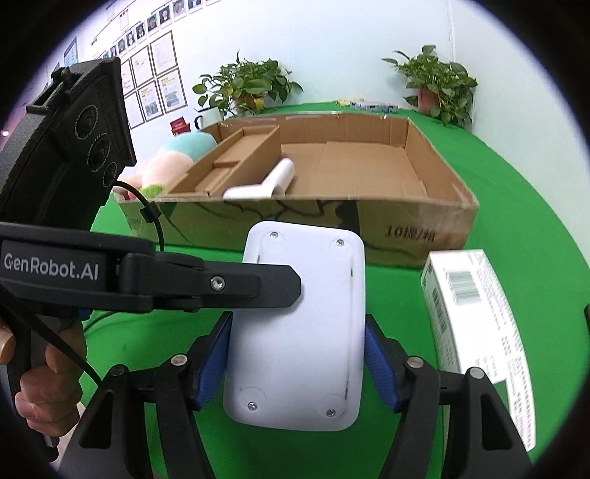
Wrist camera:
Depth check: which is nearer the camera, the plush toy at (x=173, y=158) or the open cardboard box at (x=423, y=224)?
The open cardboard box.

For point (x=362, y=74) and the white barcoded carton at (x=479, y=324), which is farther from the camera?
Point (x=362, y=74).

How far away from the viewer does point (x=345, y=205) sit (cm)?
16.1 centimetres.

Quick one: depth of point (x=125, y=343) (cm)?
16.2 centimetres.

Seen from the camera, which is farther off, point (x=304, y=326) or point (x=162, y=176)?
Point (x=162, y=176).

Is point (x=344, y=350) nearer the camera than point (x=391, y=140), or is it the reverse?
Point (x=344, y=350).

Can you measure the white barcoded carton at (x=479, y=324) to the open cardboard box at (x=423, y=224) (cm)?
8.7 centimetres.

